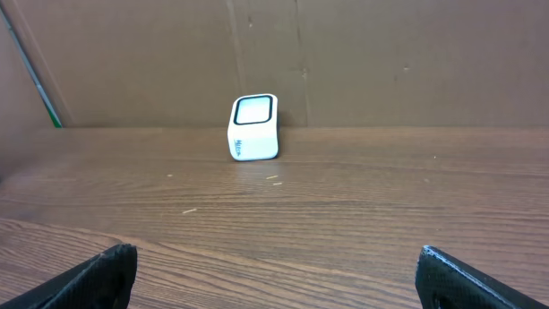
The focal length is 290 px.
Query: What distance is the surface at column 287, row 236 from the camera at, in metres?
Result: approximately 0.353 metres
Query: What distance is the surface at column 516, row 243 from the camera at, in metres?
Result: approximately 0.299 metres
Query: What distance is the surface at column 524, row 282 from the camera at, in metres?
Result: approximately 0.260 metres
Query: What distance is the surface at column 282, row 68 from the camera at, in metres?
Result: approximately 0.612 metres
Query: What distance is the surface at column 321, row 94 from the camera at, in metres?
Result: approximately 0.611 metres
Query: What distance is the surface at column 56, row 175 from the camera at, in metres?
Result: approximately 0.601 metres
